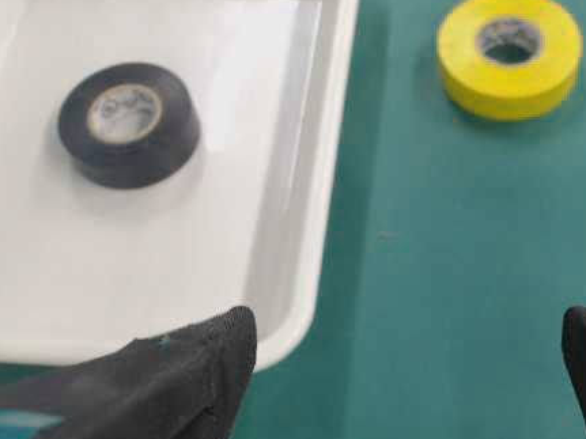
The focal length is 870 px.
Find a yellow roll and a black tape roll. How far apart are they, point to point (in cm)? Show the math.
Yellow roll: at (507, 44), depth ≈ 47.1 cm
Black tape roll: at (129, 129), depth ≈ 44.8 cm
Gap in the image plane ≈ 20.5 cm
Depth gap = 47.1 - 44.8 = 2.3 cm
Straight-line distance = √(gap in the image plane² + depth gap²) = √(20.5² + 2.3²) = 20.6 cm
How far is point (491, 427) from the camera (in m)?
0.373
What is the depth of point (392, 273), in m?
0.410
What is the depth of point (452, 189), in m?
0.432
